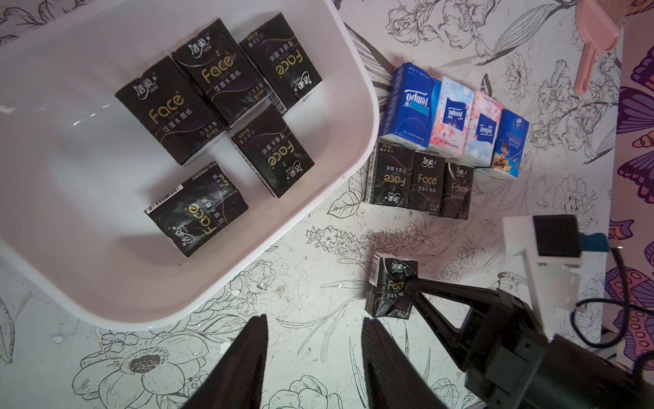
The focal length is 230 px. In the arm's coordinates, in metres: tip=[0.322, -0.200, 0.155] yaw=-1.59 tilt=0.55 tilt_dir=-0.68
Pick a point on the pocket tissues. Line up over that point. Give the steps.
Pocket tissues: at (212, 82)
Going straight down, the gripper lands at: (265, 248)
Offset right in the image: about -0.044 m
Offset up in the image: about 0.134 m
Image right, in the arm's axes = (cos(yaw), sin(yaw)) = (cos(-1.59), sin(-1.59)) = (-0.019, -1.000)
Image up, in the arm's axes = (-sin(yaw), cos(yaw)) = (1.000, -0.019)
Move = offset right * image right + offset up * image up = -0.044 * (-0.019, -1.000) + 0.134 * (1.000, -0.019) = (0.135, 0.041) m
Target = tip + move = (0.322, -0.200) + (0.135, 0.041) = (0.457, -0.159) m
Length of the move = sqrt(0.135^2 + 0.041^2) = 0.141 m
Already lined up (within 0.02 m)? 0.141 >= 0.02, so no
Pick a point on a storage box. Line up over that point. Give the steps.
Storage box: at (71, 160)
Going straight down, the gripper lands at: (265, 248)
Offset right in the image: about -0.144 m
Offset up in the image: about 0.076 m
Image right, in the arm's axes = (cos(yaw), sin(yaw)) = (cos(-1.59), sin(-1.59)) = (-0.019, -1.000)
Image up, in the arm's axes = (-sin(yaw), cos(yaw)) = (1.000, -0.019)
Move = offset right * image right + offset up * image up = -0.144 * (-0.019, -1.000) + 0.076 * (1.000, -0.019) = (0.079, 0.143) m
Target = tip + move = (0.322, -0.200) + (0.079, 0.143) = (0.401, -0.057) m
Length of the move = sqrt(0.079^2 + 0.143^2) = 0.163 m
Already lined up (within 0.02 m)? 0.163 >= 0.02, so no
